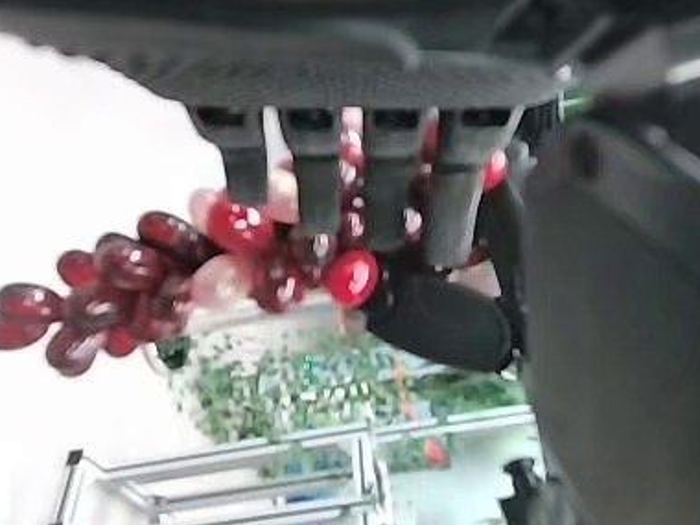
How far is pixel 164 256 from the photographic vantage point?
0.649 ft

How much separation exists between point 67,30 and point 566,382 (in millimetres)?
73

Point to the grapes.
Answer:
(124, 306)

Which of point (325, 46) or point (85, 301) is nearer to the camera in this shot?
point (325, 46)

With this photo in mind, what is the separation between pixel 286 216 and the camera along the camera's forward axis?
0.18m

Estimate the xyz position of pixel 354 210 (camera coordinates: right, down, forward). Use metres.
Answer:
(0.001, -0.016, 0.177)

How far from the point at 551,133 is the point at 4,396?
128.9 cm

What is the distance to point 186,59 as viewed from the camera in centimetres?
6.7

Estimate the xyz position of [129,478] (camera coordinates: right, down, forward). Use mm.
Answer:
(-577, 564, 1440)

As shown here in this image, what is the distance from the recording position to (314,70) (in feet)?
0.22

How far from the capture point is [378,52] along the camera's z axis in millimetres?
61

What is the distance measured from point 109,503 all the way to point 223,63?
1514 mm

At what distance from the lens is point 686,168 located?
52 millimetres

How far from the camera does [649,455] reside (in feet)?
0.22

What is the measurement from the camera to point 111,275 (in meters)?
0.19

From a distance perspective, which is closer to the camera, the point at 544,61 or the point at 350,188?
the point at 544,61

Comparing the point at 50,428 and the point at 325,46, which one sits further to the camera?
the point at 50,428

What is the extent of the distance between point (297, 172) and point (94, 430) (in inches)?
57.20
